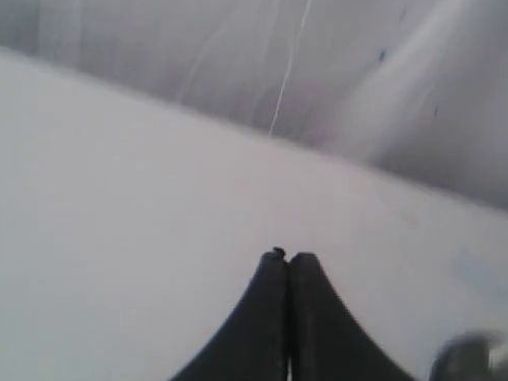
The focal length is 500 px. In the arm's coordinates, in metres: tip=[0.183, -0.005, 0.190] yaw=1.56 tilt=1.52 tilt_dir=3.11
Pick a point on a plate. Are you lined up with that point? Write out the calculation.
Plate: at (501, 368)
Spot straight below the gripper: below the picture
Error right in the picture: about 0.292 m
Error up in the picture: about 0.257 m
Picture right, in the arm's axes = (cos(yaw), sin(yaw)) = (cos(1.56), sin(1.56)) = (0.011, 1.000)
Picture up, in the arm's axes = (-sin(yaw), cos(yaw)) = (-1.000, 0.011)
Move = error right * picture right + error up * picture up = 0.292 * (0.011, 1.000) + 0.257 * (-1.000, 0.011) = (-0.254, 0.295) m
New position = tip + move = (0.183, -0.005) + (-0.254, 0.295) = (-0.071, 0.290) m
Length of the move = sqrt((-0.254)^2 + 0.295^2) = 0.389 m
Lined up (within 0.02 m)? 0.389 >= 0.02, so no
